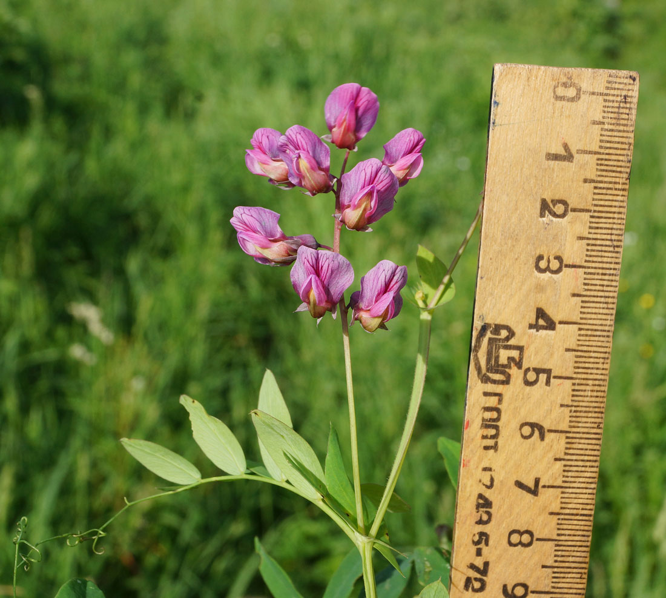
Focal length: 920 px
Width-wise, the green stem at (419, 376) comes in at 0.2cm.
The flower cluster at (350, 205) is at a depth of 16.1cm.
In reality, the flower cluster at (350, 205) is 2.8cm wide.
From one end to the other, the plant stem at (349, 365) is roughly 6.7cm.
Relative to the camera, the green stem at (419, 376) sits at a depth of 16.4cm.
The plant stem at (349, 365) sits 15.8cm from the camera.
